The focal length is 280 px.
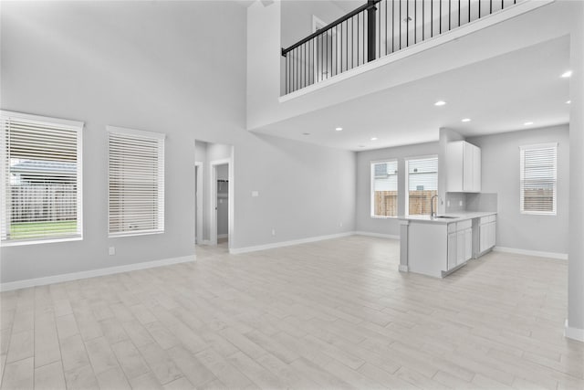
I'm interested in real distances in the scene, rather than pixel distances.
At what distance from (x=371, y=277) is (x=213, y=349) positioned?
2.70m

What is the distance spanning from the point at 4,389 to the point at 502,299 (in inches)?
181

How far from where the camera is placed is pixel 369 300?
10.9ft

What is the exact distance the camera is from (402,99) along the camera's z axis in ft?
13.3

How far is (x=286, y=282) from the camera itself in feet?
13.2

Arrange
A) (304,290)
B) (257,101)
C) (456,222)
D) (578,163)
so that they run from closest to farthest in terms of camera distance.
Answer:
(578,163)
(304,290)
(456,222)
(257,101)

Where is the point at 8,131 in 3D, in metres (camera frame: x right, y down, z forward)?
(-3.65, -0.82, 3.66)

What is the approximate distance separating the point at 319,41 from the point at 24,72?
226 inches

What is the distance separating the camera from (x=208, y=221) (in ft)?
23.4

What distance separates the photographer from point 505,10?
2.75m

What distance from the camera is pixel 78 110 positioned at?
4145 millimetres

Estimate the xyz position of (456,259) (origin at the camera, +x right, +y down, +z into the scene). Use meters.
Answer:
(2.62, 1.03, 4.51)

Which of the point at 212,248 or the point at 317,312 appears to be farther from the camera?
the point at 212,248

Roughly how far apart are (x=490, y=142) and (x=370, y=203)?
3439 mm

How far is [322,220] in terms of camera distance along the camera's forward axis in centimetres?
796

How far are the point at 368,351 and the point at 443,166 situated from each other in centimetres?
473

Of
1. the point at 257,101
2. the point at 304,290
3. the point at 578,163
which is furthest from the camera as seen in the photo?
the point at 257,101

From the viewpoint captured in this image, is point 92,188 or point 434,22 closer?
point 92,188

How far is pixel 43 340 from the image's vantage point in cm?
241

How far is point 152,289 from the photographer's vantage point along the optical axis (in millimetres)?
3682

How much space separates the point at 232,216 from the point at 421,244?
3643 mm

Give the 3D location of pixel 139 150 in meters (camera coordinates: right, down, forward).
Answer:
(-2.53, -0.74, 4.70)

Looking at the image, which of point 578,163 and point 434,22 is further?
point 434,22
